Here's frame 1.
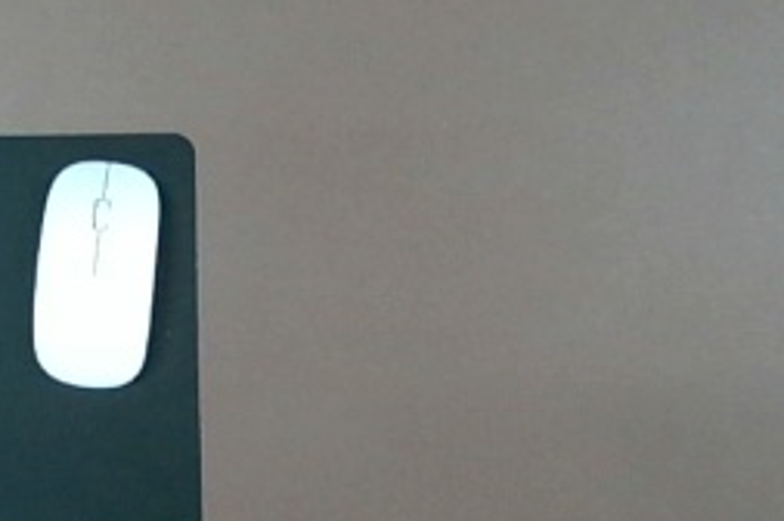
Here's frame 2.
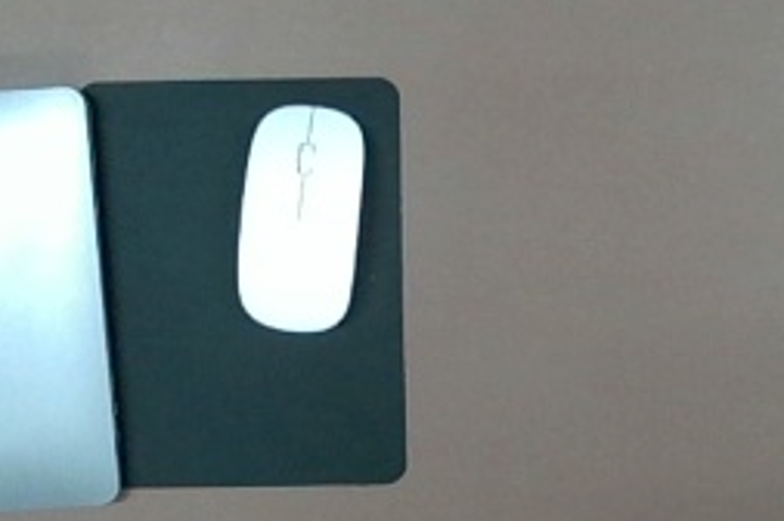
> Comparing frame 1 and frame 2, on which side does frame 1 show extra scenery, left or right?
Right.
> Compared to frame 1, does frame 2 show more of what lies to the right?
No.
